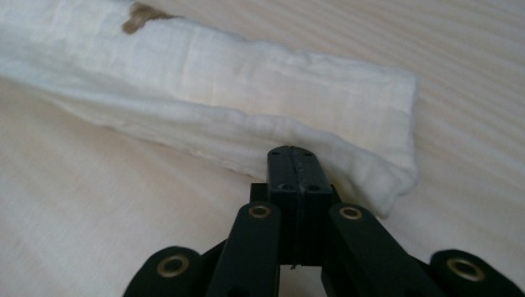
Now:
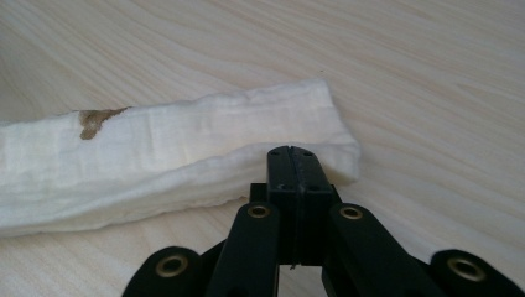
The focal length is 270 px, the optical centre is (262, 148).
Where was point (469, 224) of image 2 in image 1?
[508, 58]
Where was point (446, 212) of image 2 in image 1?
[486, 48]
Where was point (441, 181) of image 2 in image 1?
[483, 25]
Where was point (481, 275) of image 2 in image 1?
on the gripper
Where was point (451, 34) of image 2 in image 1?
out of view
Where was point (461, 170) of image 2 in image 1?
[503, 17]
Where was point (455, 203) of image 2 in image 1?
[495, 42]
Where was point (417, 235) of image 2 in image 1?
[458, 64]
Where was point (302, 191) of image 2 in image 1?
on the gripper
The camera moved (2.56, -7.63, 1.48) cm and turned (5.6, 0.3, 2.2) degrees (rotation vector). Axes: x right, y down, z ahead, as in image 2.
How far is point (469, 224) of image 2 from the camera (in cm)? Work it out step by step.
In image 1: (508, 58)
Lens distortion: small
Without the rotation = (508, 58) rotated by (-5.6, -0.3, -2.2) degrees = (495, 78)
Disparity in y = 78 − 224 = -146 px
Pixels from centre = 78 − 148 = -70 px
Depth = (focal length × move down − pixels from centre × move ahead) ÷ disparity = (270 × (-7.63) − (-70) × 1.48) ÷ (-146) = (-2060.1 − (-103.6)) ÷ (-146) = -1956.5 ÷ (-146) = 13.4 cm
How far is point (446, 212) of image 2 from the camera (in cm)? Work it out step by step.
In image 1: (486, 48)
Lens distortion: small
Without the rotation = (486, 48) rotated by (-5.6, -0.3, -2.2) degrees = (473, 69)
Disparity in y = 69 − 212 = -143 px
Pixels from centre = 69 − 148 = -79 px
Depth = (focal length × move down − pixels from centre × move ahead) ÷ disparity = (270 × (-7.63) − (-79) × 1.48) ÷ (-143) = (-2060.1 − (-116.92)) ÷ (-143) = -1943.18 ÷ (-143) = 13.6 cm
